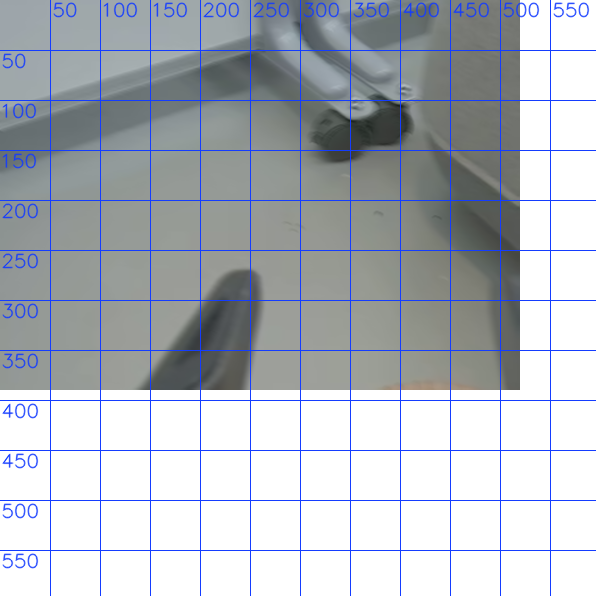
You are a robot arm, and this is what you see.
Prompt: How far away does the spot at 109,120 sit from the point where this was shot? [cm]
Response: 77.0 cm

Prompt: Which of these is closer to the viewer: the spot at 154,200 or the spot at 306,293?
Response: The spot at 306,293

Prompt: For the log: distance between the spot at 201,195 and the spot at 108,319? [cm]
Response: 17.8 cm

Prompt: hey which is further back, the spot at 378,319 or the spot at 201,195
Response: The spot at 201,195

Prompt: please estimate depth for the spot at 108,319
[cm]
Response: 53.0 cm

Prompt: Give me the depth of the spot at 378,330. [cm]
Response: 49.4 cm

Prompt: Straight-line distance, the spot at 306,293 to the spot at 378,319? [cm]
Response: 7.3 cm

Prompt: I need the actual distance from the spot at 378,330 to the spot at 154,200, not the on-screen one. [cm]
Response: 28.8 cm

